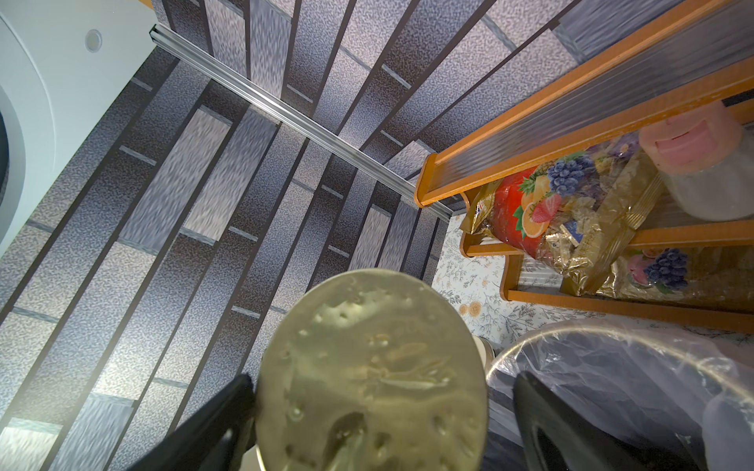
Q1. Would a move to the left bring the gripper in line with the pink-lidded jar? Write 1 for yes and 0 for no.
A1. 0

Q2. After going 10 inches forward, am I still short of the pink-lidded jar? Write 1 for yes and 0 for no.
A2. 0

